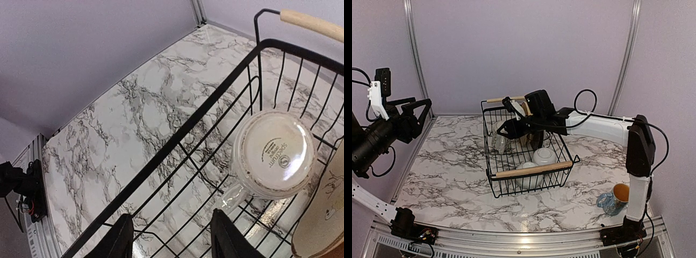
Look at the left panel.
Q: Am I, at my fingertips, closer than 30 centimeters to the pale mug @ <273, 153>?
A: Yes
